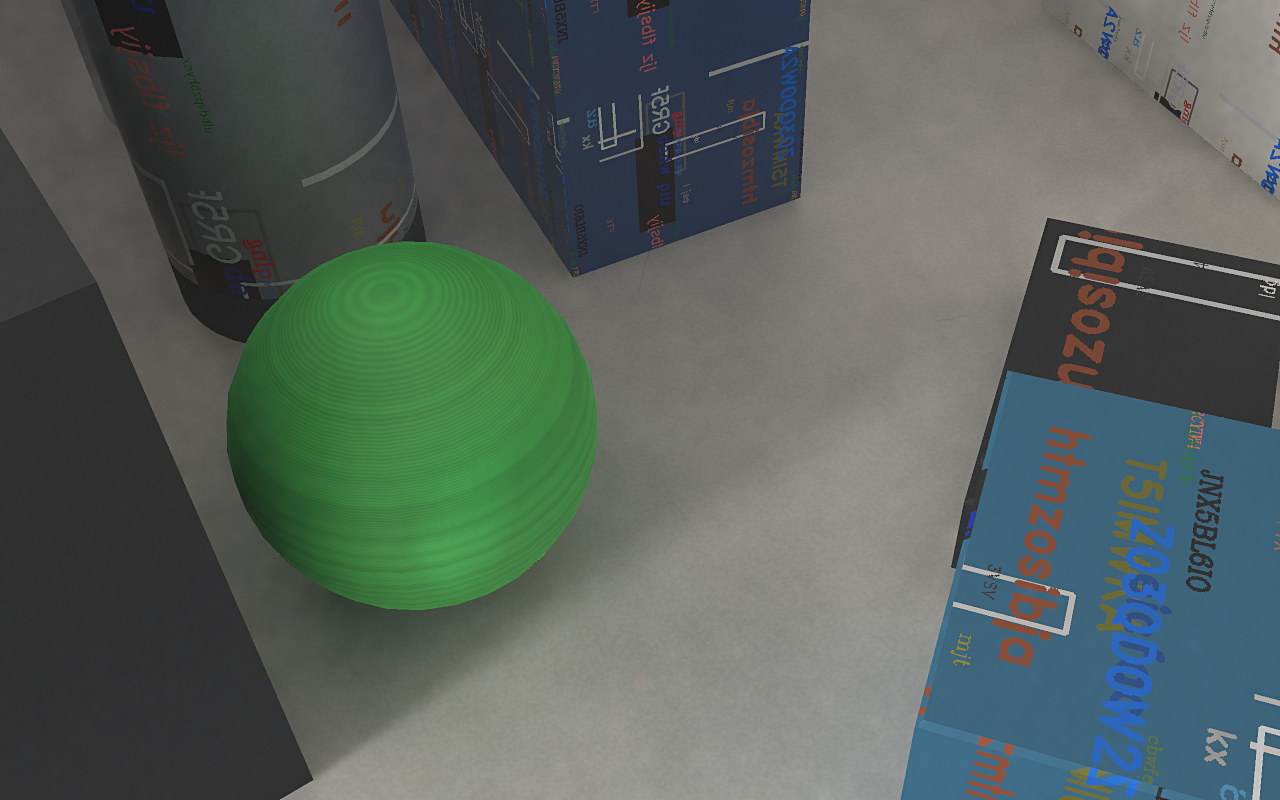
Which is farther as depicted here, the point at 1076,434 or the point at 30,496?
the point at 1076,434

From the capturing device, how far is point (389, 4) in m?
0.421

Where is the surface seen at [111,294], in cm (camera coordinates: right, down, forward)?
(-12.4, -2.5, 34.2)

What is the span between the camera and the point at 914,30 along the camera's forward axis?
0.401 metres

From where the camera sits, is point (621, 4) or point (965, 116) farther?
point (965, 116)

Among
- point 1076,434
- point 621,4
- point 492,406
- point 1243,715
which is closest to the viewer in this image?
point 1243,715

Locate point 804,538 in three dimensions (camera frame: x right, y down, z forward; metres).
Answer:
(0.032, 0.027, 0.287)

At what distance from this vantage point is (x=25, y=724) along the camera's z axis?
0.205 m

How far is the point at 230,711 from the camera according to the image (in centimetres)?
23.0

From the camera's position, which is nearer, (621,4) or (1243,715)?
(1243,715)

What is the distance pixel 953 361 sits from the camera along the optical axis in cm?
31.7

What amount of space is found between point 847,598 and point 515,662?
6.4 centimetres

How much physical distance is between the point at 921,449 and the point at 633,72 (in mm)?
99

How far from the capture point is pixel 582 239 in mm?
332

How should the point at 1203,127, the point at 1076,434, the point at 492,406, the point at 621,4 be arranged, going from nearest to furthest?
the point at 1076,434 → the point at 492,406 → the point at 621,4 → the point at 1203,127

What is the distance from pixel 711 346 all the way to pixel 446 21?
4.46 inches

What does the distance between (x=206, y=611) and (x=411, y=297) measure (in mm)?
61

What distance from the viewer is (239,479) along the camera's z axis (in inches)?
9.87

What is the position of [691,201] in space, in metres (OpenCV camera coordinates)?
(0.012, -0.046, 0.339)

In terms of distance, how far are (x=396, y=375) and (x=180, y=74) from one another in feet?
0.277

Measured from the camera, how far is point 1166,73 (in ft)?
1.205

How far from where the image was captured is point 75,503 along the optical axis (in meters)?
0.185
